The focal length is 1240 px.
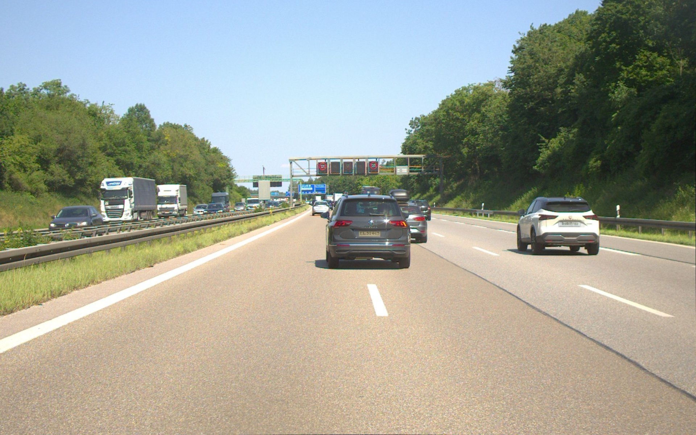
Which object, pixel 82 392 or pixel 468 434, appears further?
pixel 82 392

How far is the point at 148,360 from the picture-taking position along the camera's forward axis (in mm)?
11539

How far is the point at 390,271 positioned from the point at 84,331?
12289 mm

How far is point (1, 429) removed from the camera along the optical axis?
26.5 ft

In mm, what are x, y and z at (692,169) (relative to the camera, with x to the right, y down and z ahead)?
(19853, -2475, 71042)

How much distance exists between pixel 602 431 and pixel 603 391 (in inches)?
70.6

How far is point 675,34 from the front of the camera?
7351cm

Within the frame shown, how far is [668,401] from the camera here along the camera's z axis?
9.38 meters

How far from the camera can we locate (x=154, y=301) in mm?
18005

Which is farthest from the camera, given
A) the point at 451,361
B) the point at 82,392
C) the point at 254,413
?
the point at 451,361

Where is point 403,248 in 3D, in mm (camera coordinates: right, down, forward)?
(1168, 701, 25056)

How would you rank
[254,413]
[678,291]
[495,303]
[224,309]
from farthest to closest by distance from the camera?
1. [678,291]
2. [495,303]
3. [224,309]
4. [254,413]

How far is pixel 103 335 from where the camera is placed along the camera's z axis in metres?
13.5

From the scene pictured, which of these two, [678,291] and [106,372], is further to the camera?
[678,291]

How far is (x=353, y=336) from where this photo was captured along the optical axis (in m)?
13.7

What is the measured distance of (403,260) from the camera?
2575 cm

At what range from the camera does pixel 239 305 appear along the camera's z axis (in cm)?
1751

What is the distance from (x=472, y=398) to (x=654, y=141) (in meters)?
63.0

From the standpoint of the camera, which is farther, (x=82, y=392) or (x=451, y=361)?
(x=451, y=361)

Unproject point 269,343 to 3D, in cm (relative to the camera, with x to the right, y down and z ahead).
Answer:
(-80, 136, 1301)

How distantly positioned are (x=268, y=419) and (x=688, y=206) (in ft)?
170

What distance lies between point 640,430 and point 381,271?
1737cm

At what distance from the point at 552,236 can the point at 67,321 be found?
66.9 feet
